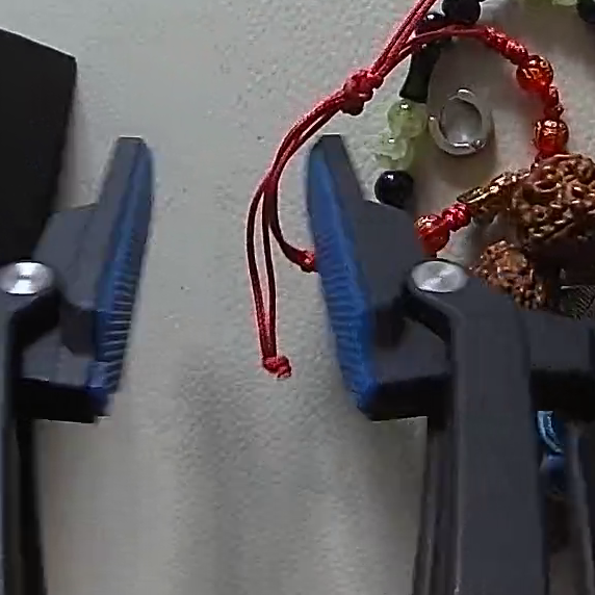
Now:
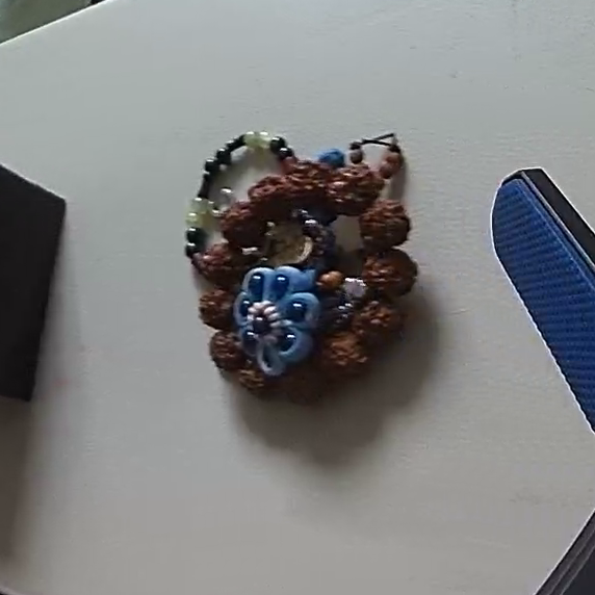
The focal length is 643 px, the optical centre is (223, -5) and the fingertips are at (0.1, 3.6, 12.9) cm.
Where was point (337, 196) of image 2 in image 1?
out of view
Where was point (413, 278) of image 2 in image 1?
out of view
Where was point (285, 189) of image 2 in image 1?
out of view
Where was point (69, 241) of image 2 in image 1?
[80, 130]
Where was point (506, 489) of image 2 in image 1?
out of view
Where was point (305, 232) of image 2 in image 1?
out of view
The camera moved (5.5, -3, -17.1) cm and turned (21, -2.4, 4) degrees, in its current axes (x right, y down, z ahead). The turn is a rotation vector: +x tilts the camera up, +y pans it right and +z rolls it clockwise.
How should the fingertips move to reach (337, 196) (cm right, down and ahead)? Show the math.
Match in image 1: out of view, so can't triangulate
Depth by eye ≈ 21.4 cm
Right of the camera ≈ 4.0 cm
Down from the camera ≈ 7.0 cm
From the fingertips = (right, down, depth) - fingertips = (4.0, 7.0, 21.4) - (0.1, 3.6, 12.9) = (3.9, 3.4, 8.5) cm
Would the fingertips close on that exact spot? no
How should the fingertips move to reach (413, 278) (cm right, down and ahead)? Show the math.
Match in image 1: out of view, so can't triangulate
Depth by eye ≈ 19.5 cm
Right of the camera ≈ 6.4 cm
Down from the camera ≈ 9.5 cm
From the fingertips = (right, down, depth) - fingertips = (6.4, 9.5, 19.5) - (0.1, 3.6, 12.9) = (6.3, 5.9, 6.6) cm
Would the fingertips close on that exact spot? no
